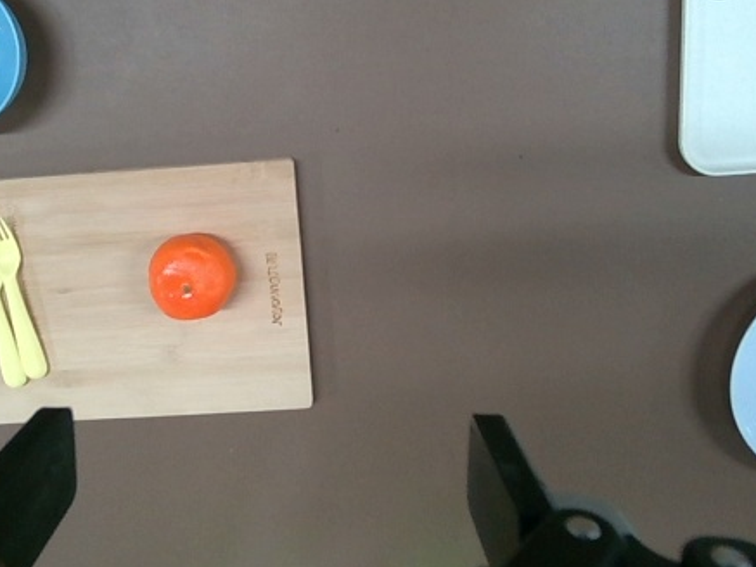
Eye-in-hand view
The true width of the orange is 7.2 cm.
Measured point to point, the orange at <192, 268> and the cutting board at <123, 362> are 14.8 cm apart.
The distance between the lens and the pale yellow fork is 61.2 cm.
